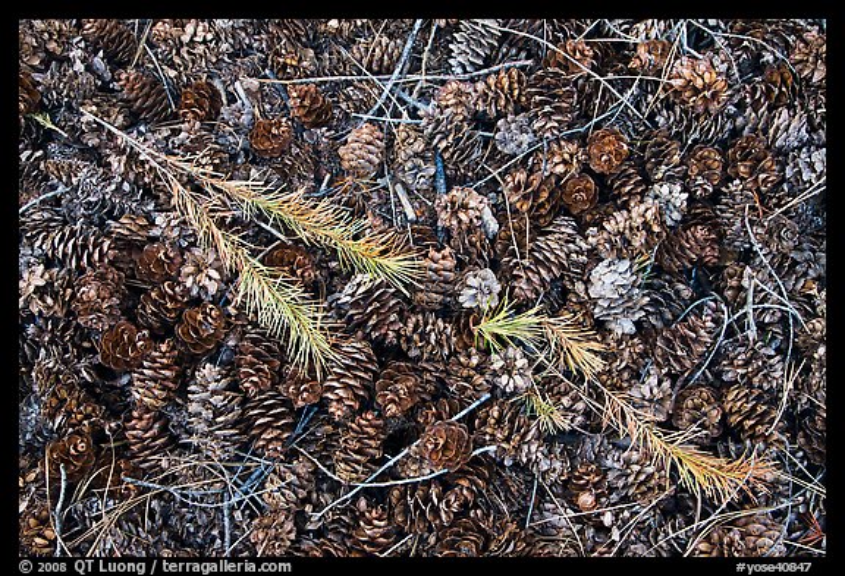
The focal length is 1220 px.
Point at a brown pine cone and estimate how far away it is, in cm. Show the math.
Pixel: (214, 412)
Endpoints: (207, 364), (223, 460)
Size in the image = √((223 − 207)² + (460 − 364)²) = 97 px
True size ≈ 5.1 cm
Distance = focal length × true size ÷ size in the image = 1220 × 5.1 ÷ 97 = 64.1 cm
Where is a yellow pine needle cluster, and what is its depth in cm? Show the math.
Pixel: (302, 223)
Endpoints: (82, 112), (402, 288)
Size in the image = √((402 − 82)² + (288 − 112)²) = 365 px
True size ≈ 19.0 cm
Distance = focal length × true size ÷ size in the image = 1220 × 19.0 ÷ 365 = 63.5 cm
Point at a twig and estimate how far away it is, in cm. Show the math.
Pixel: (393, 462)
Endpoints: (314, 518), (489, 393)
Size in the image = √((489 − 314)² + (518 − 393)²) = 215 px
True size ≈ 11.2 cm
Distance = focal length × true size ÷ size in the image = 1220 × 11.2 ÷ 215 = 63.6 cm
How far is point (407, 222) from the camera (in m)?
0.65
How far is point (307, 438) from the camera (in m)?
0.64
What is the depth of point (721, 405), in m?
0.65
